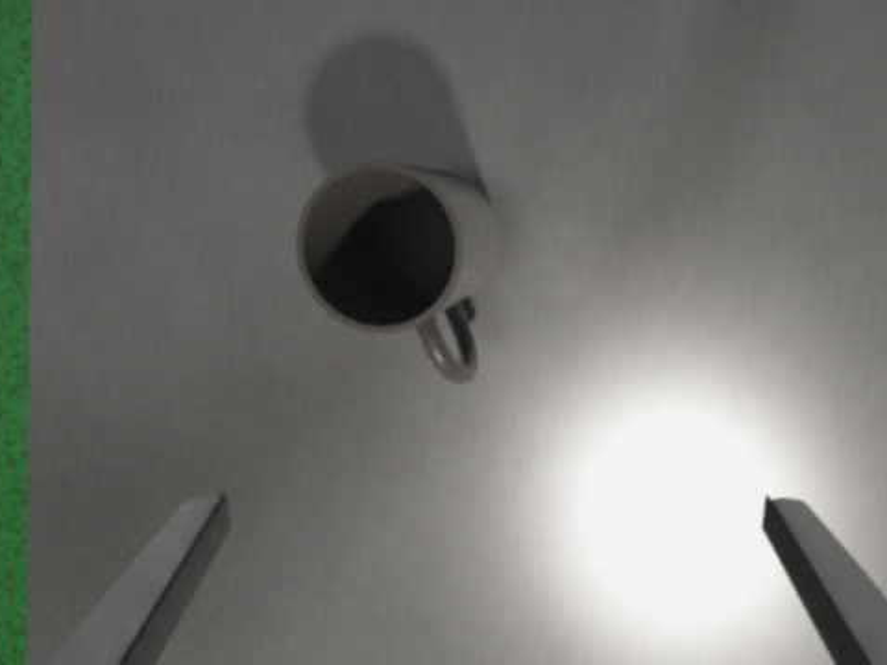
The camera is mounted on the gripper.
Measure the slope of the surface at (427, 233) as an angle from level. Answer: about 0°
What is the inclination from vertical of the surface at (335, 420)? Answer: about 90°
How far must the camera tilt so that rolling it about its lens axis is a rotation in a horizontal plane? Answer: about 15°
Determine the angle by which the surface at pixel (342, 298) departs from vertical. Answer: about 0°
